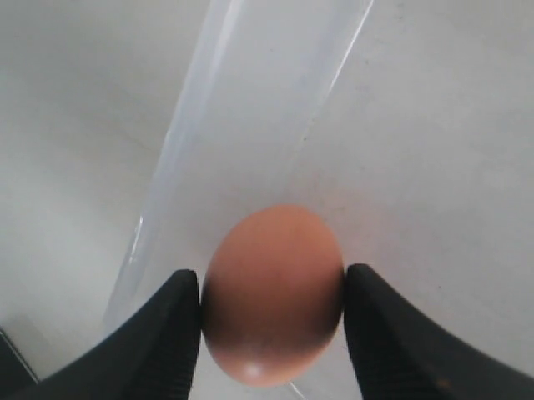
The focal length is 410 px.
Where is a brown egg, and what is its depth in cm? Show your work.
Pixel: (273, 291)
Edge pixels: (203, 295), (341, 295)
Size in pixels = 341 - 203 = 138 px
Actual size: about 3.8 cm
Depth = focal length * actual size / size in pixels = 410 * 3.8 / 138 = 11.3 cm
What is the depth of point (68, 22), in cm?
20.6
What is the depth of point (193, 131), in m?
0.174
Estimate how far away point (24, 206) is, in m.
0.252
